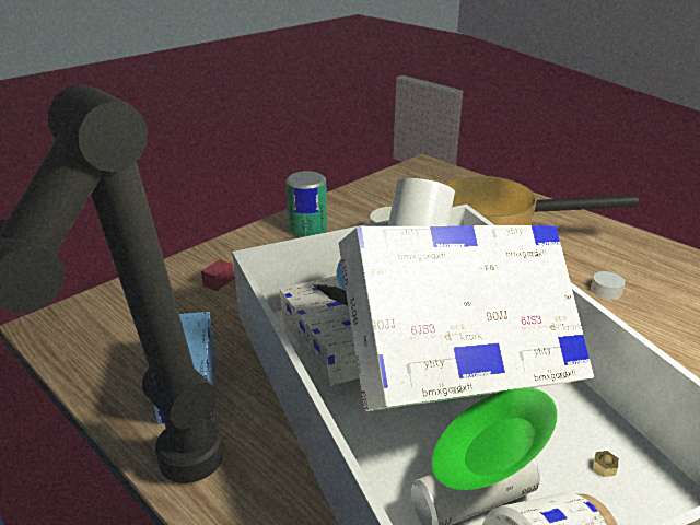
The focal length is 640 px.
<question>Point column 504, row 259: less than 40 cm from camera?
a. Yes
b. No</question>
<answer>b</answer>
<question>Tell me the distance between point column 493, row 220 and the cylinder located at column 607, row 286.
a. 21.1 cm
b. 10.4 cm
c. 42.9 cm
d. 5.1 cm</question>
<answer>a</answer>
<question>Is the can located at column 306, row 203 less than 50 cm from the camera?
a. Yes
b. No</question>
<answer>b</answer>
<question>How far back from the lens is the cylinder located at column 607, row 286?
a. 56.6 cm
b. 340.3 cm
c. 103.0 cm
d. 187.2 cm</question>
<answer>c</answer>
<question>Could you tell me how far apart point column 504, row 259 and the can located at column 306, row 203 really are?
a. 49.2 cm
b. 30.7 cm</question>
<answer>a</answer>
